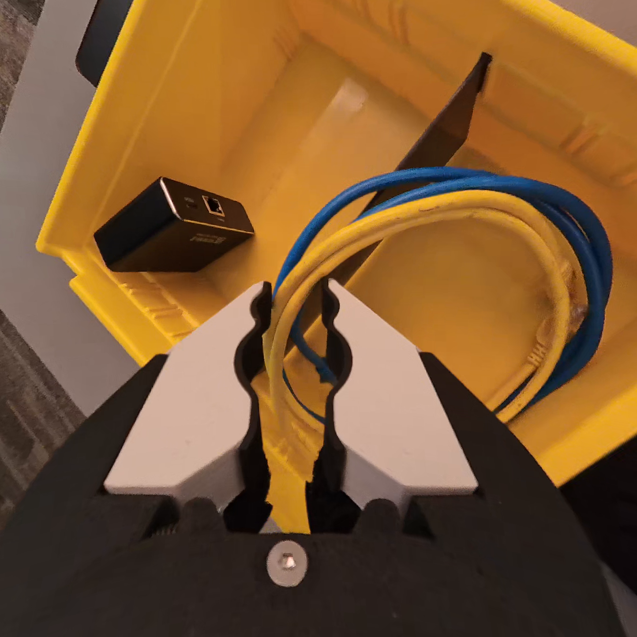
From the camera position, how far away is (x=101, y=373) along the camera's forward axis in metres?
0.34

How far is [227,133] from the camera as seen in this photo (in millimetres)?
244

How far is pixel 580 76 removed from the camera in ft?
0.40

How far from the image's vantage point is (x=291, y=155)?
0.25 m

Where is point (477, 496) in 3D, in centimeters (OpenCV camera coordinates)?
(2.7, 3.1, 6.4)

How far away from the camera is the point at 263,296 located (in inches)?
4.77

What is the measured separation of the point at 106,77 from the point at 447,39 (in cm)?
16.0

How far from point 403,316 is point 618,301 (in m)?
0.11

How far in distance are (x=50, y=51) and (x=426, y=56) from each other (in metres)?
0.36

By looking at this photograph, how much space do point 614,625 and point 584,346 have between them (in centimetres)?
16.1

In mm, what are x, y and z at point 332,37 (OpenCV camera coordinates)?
(8, -169, 213)

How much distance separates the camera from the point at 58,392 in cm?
149.8

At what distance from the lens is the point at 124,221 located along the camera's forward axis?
19.7cm

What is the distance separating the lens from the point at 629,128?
12.7 centimetres

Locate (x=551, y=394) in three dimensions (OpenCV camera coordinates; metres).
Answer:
(0.127, 0.042, 0.205)

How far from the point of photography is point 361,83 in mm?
226

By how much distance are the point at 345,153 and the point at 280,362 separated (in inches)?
6.07
